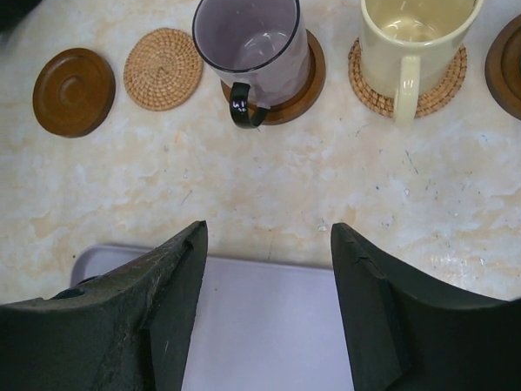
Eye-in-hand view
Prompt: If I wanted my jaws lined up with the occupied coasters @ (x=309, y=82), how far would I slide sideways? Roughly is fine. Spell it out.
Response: Right: thirty-five millimetres

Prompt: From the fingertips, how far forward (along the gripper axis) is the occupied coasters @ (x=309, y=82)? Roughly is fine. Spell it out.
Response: Two hundred eleven millimetres

